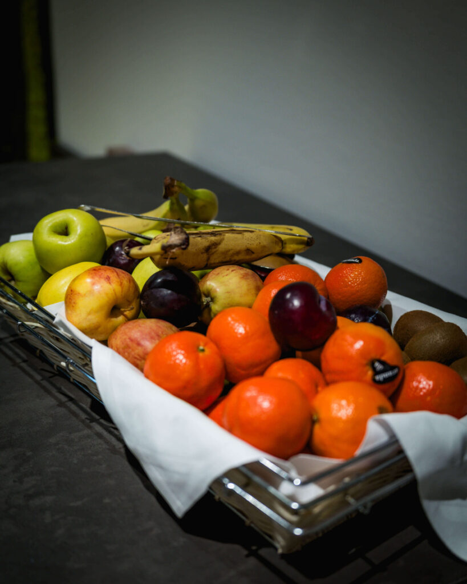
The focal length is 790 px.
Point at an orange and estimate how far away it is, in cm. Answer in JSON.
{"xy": [268, 415], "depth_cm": 58.1}
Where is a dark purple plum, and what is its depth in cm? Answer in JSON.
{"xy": [301, 317], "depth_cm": 64.5}
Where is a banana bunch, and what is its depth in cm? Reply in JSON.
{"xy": [215, 246], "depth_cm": 78.9}
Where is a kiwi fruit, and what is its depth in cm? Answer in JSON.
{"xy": [413, 324], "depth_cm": 76.2}
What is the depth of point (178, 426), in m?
0.595
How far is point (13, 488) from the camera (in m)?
0.648
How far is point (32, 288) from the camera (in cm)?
85.1
